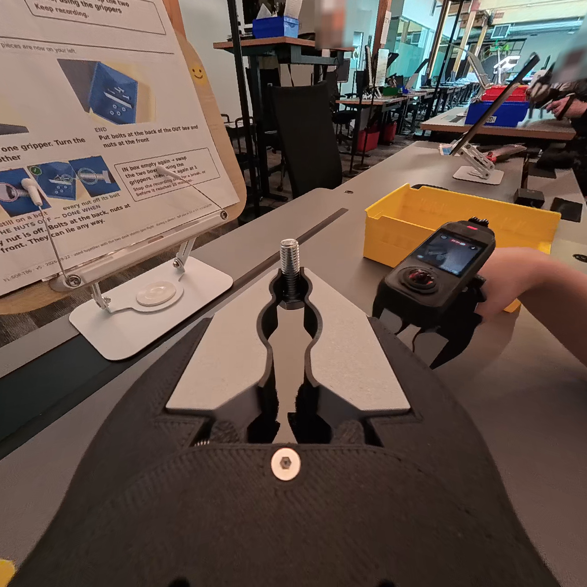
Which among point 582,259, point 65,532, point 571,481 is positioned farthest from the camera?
point 582,259

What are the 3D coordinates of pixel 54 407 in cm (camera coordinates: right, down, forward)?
(-27.4, 13.1, 28.3)

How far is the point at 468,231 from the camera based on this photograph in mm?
203

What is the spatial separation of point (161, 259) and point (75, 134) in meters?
1.761

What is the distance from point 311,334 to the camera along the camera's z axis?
0.108 meters

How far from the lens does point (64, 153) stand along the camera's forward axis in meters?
0.235

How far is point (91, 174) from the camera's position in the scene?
0.252 m

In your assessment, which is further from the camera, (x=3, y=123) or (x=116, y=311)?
(x=116, y=311)

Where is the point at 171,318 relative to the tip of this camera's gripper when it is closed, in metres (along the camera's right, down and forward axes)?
(-0.191, 0.053, 0.232)

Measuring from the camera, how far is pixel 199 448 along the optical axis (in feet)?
0.174

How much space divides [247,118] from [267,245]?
5.354ft

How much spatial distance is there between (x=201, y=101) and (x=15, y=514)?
18.93 inches

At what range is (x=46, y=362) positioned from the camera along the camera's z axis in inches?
12.96

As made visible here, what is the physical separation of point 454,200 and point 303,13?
5.583 m

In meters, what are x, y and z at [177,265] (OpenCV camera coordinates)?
(-0.219, -0.053, 0.466)

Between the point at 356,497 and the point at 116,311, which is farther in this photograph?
the point at 116,311

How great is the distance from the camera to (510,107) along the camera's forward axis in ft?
4.580

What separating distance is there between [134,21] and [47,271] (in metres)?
0.281

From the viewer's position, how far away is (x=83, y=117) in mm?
243

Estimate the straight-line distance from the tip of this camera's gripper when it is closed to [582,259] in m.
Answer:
0.704

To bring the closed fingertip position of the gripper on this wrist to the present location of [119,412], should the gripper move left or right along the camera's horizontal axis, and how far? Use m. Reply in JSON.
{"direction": "left", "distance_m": 0.045}

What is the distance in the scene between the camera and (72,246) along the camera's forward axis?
24.1 cm

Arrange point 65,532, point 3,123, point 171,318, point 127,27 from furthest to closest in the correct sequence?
1. point 171,318
2. point 127,27
3. point 3,123
4. point 65,532

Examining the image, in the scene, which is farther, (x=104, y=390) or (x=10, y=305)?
(x=104, y=390)

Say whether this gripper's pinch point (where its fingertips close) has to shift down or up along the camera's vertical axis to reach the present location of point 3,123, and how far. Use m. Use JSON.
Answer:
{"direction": "up", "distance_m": 0.127}

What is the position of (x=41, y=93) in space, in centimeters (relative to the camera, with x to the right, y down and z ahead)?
(-22.5, -17.9, 22.0)

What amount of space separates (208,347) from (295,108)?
43.30 inches
